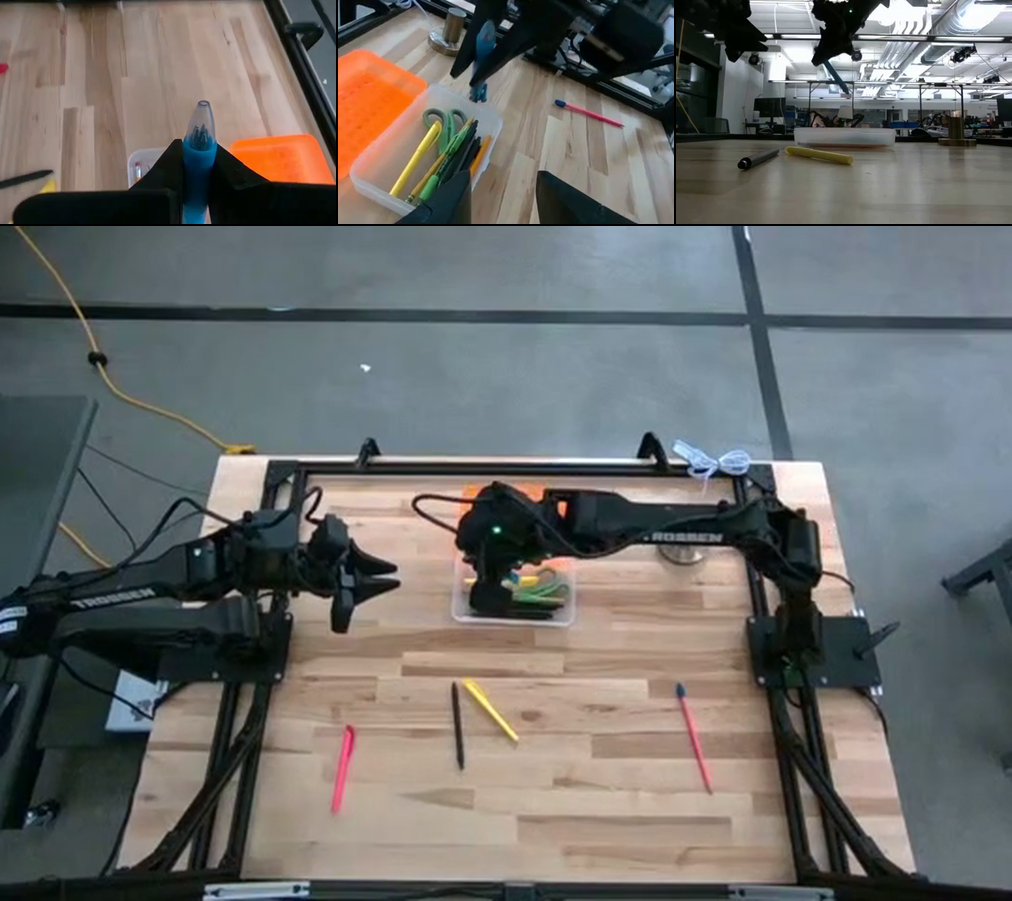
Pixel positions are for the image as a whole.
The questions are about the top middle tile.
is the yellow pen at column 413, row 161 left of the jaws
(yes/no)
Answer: yes
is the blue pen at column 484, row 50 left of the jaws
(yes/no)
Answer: yes
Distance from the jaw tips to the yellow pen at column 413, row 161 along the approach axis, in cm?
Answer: 21.5
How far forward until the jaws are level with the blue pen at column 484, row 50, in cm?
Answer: 10.6
